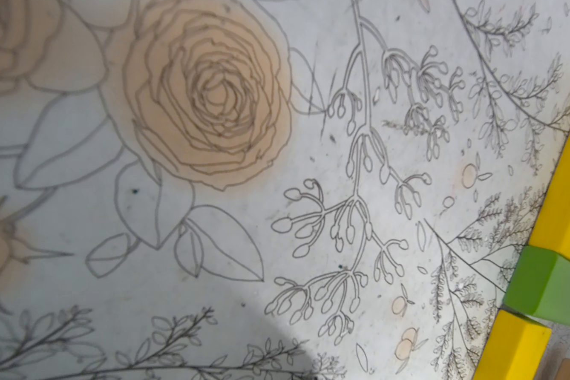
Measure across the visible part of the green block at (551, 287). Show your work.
Actual size ~ 2.9 cm
Endpoints: (539, 318), (563, 257)
Size in pixels = sqrt((563 - 539)**2 + (318 - 257)**2) = 66 px
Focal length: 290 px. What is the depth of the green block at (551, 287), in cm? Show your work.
Depth = focal length * actual size / size in pixels = 290 * 2.9 / 66 = 12.7 cm
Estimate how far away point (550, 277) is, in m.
0.133
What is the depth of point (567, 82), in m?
0.129
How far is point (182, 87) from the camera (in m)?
0.061
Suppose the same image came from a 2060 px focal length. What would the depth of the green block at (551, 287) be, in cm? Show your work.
Depth = focal length * actual size / size in pixels = 2060 * 2.9 / 66 = 90.5 cm
